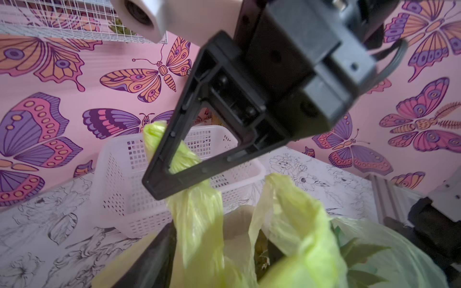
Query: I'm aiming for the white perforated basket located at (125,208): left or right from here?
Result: left
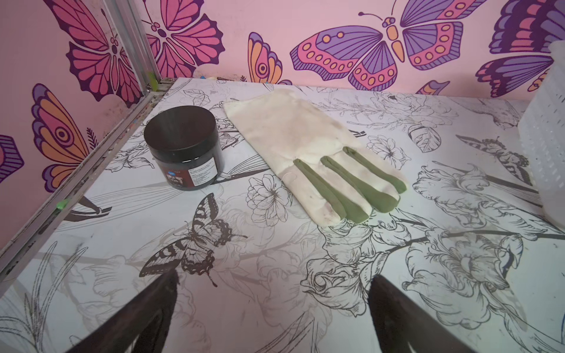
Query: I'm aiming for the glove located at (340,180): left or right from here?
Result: right
